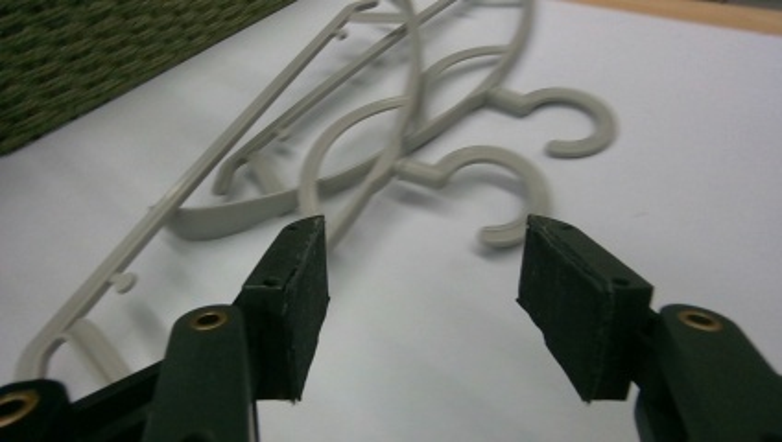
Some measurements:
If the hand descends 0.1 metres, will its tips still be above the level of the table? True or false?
false
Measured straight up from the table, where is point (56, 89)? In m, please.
0.027 metres
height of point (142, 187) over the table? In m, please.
0.000 metres
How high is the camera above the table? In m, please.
0.169 metres
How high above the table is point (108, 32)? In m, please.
0.048 metres
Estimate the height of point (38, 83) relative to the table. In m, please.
0.036 metres
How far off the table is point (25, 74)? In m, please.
0.044 metres
